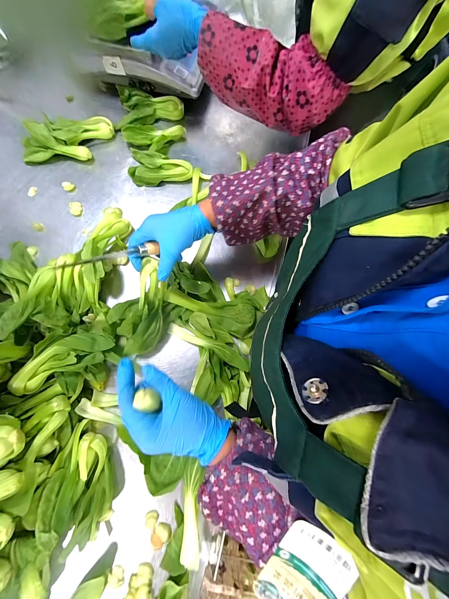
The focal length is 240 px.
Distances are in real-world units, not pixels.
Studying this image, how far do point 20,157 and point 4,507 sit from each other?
0.69 metres

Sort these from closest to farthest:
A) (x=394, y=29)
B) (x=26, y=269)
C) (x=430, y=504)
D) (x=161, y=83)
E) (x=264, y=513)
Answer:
(x=430, y=504), (x=264, y=513), (x=394, y=29), (x=26, y=269), (x=161, y=83)

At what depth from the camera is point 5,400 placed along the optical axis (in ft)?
1.24

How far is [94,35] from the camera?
477mm

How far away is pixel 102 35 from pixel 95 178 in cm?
26.2

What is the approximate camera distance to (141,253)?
368 millimetres

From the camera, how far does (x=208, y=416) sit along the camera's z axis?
0.27 meters

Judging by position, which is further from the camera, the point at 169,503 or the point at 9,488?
the point at 169,503

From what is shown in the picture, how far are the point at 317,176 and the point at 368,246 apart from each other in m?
0.20

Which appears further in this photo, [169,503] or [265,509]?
[169,503]

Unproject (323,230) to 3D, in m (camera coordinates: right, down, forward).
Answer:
(0.087, -0.061, 0.209)

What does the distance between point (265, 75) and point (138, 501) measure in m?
0.74

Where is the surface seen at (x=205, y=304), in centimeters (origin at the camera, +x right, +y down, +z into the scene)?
(-3.5, 1.0, 45.1)

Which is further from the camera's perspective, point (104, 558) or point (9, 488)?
point (104, 558)

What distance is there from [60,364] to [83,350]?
3.8cm

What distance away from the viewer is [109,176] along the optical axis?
56.1cm

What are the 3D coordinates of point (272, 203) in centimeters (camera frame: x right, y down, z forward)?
(6.9, -13.7, 33.9)

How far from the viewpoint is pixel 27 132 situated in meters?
0.55

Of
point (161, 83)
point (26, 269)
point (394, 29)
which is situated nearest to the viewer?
point (394, 29)

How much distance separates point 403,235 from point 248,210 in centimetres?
23.0

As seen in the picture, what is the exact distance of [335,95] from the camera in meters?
0.39

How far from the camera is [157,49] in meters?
0.45

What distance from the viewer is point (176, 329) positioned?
1.504ft
